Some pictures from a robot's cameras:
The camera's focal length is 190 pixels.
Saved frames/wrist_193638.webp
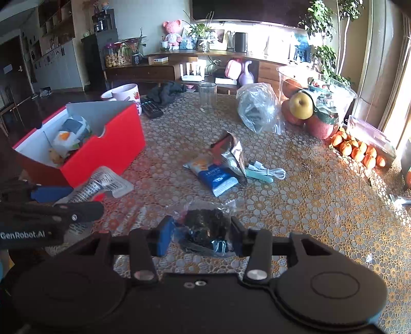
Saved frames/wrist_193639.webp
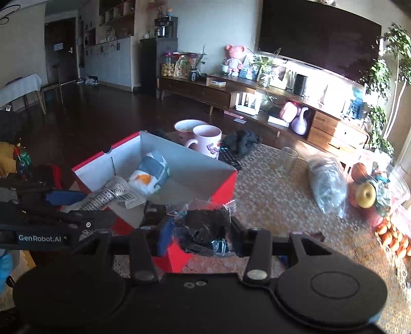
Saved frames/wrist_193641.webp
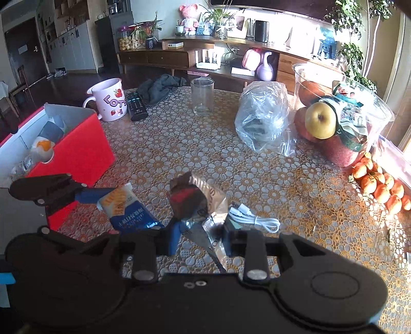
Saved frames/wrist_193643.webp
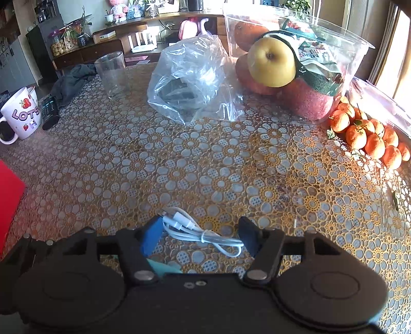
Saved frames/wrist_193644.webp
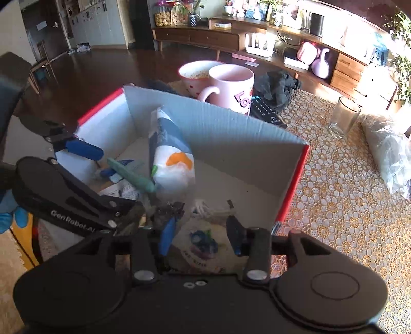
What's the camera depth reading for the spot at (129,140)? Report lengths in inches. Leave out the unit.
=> 13.0
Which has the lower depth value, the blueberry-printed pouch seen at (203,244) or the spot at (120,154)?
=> blueberry-printed pouch seen at (203,244)
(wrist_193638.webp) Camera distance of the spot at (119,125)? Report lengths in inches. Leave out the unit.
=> 12.7
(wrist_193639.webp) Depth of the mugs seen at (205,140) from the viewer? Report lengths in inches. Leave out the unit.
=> 19.9
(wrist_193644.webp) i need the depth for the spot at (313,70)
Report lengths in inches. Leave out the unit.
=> 46.3
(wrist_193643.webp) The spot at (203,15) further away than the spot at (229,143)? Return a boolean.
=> true
